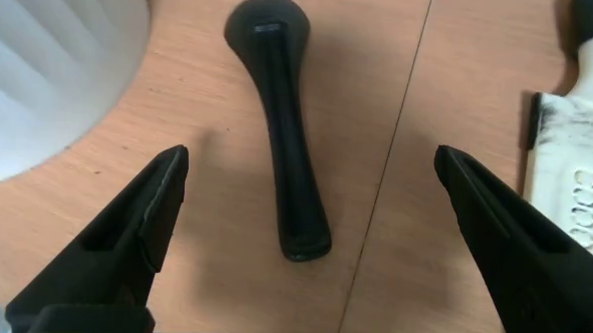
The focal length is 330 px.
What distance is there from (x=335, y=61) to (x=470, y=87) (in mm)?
68

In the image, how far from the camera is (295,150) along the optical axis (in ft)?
0.470

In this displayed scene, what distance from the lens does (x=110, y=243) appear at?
0.270 ft

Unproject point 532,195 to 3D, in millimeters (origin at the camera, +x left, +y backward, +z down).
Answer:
(-99, -139, 12)

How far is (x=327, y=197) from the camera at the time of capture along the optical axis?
0.480ft

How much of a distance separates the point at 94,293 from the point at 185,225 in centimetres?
7.7

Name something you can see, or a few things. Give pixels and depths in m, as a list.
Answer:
- black utensil handle (275, 122): 0.148 m

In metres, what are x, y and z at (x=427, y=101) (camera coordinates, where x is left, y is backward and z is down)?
(-0.064, -0.161, -0.032)

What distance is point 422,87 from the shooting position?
0.164m

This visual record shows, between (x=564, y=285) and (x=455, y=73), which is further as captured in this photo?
(x=455, y=73)

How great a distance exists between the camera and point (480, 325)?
0.421 ft

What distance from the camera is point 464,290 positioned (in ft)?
0.434

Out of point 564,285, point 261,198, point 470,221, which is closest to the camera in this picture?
point 564,285

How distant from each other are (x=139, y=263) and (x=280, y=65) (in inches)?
4.26

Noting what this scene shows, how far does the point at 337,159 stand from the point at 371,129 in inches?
0.90

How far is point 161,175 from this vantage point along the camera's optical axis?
0.345ft

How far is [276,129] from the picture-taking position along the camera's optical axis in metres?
0.147

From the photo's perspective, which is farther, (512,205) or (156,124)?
(156,124)
